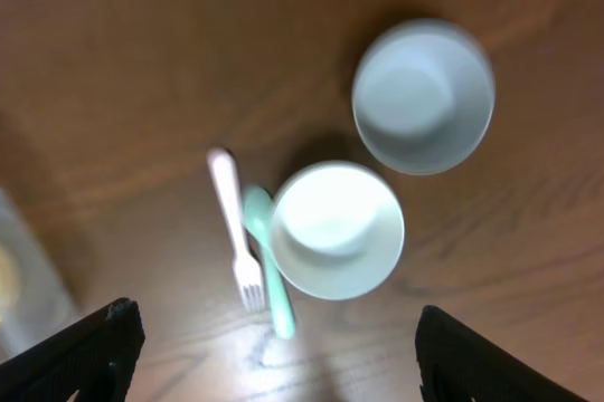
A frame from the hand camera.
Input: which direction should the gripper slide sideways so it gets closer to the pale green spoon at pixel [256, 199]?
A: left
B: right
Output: A
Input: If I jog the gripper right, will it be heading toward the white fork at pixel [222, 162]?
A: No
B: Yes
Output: A
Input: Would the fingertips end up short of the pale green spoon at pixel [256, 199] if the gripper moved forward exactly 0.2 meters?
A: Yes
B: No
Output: A
